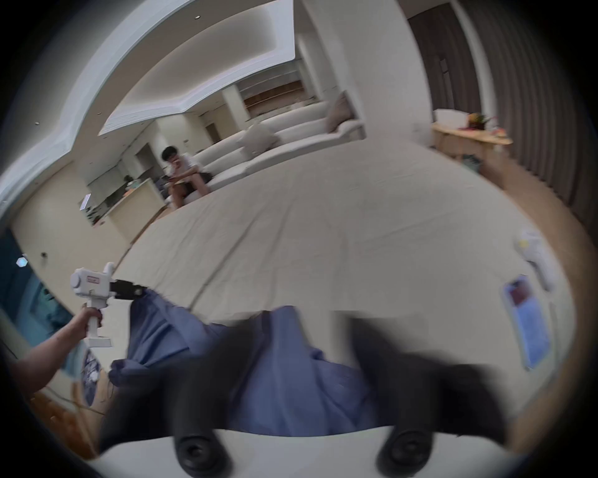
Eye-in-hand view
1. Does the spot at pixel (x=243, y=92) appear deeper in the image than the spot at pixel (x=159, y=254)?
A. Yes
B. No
A. Yes
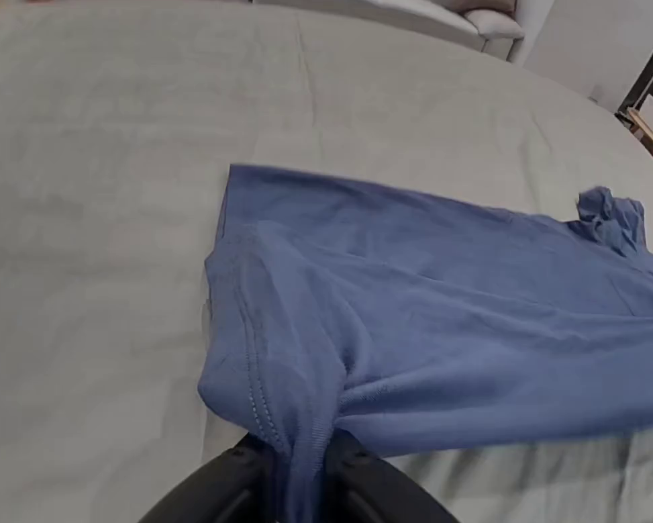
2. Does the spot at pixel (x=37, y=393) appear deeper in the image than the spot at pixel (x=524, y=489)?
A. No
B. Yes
A. No
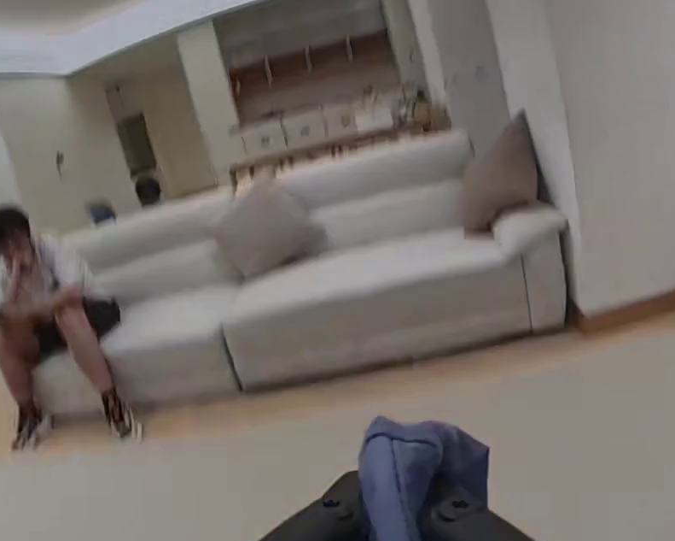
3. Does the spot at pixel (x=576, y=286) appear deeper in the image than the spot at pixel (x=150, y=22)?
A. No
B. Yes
A. No
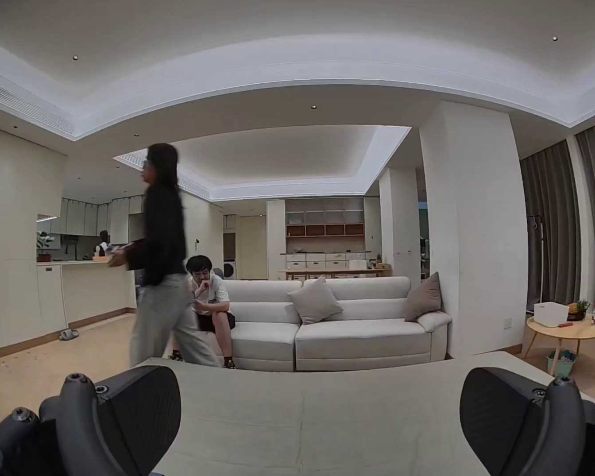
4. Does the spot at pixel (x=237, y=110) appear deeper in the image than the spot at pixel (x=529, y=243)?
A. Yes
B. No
B. No
